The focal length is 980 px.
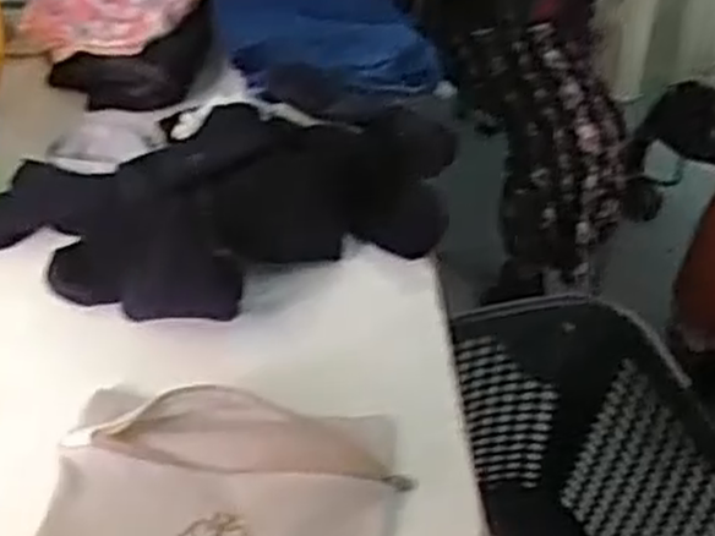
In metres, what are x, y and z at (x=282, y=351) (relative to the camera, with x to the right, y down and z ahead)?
(-0.063, 0.070, 0.814)

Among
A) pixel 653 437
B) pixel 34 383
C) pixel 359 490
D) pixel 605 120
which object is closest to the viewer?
pixel 359 490

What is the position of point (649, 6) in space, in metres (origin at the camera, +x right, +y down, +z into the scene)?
(0.395, -0.356, 1.445)

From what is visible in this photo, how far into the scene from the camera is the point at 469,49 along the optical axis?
1536 millimetres

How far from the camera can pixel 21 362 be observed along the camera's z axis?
81.8 centimetres

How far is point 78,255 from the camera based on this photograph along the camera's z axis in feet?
2.838

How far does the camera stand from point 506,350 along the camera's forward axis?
4.427 feet

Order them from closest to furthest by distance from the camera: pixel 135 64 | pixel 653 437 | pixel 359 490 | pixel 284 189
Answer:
pixel 359 490, pixel 284 189, pixel 135 64, pixel 653 437

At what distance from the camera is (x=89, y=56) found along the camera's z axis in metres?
1.068

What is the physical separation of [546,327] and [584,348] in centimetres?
7.9

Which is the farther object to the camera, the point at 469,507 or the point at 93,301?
the point at 93,301

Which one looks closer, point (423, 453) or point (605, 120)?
point (423, 453)

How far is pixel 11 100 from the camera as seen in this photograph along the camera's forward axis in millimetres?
1064

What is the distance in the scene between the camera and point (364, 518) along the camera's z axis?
0.696m

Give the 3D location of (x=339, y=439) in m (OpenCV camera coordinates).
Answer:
(-0.014, 0.131, 0.745)

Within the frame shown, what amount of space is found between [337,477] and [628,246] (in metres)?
1.484

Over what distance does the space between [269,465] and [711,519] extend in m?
0.711

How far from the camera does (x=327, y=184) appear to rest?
91.5 centimetres

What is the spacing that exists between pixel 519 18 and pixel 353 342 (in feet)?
2.751

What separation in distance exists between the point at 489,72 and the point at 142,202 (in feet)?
2.672

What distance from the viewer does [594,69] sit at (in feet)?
4.804

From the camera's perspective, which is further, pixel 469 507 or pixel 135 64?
pixel 135 64

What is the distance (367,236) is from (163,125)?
258 mm
